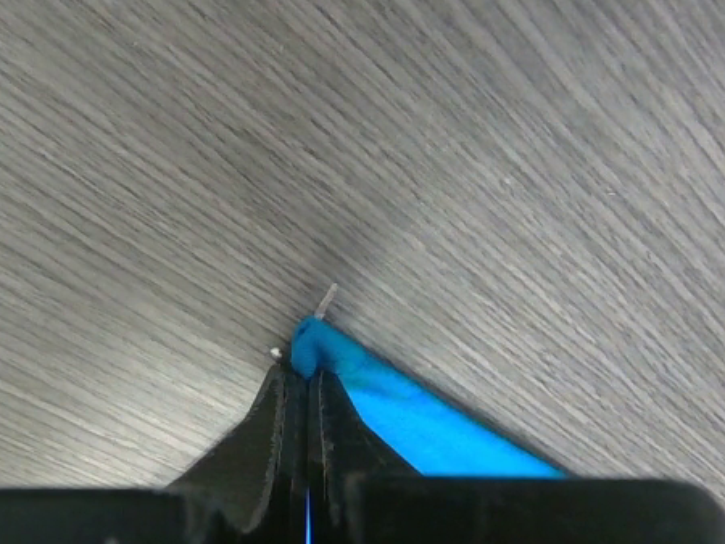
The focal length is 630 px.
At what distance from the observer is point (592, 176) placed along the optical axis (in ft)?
0.427

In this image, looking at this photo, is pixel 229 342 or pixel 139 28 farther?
pixel 229 342

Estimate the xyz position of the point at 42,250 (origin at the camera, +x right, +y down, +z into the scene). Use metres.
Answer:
(-0.064, -0.004, 0.123)

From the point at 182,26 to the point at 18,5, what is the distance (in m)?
0.026

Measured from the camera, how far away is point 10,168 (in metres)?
0.113

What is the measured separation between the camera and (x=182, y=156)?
11.6 cm

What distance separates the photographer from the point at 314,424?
0.104 metres

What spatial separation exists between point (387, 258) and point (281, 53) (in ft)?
0.154

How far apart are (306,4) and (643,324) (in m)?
0.106

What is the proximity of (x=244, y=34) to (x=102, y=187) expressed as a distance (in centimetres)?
3.9

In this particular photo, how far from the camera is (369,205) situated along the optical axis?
127mm

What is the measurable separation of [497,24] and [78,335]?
0.105 m

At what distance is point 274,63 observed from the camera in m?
0.110

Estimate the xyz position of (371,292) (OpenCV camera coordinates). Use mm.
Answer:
(2, 4, 139)

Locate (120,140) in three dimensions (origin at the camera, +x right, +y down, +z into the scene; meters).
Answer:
(-0.044, -0.024, 0.113)

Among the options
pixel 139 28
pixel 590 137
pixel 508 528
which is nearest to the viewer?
pixel 508 528

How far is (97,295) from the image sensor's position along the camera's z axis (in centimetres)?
13.0

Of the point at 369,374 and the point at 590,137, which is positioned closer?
the point at 590,137

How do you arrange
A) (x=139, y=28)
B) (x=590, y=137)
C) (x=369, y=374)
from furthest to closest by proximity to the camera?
(x=369, y=374), (x=590, y=137), (x=139, y=28)

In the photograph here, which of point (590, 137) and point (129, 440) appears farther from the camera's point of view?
point (129, 440)

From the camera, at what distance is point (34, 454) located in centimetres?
15.3

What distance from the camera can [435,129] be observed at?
0.121 m

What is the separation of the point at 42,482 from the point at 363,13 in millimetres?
140
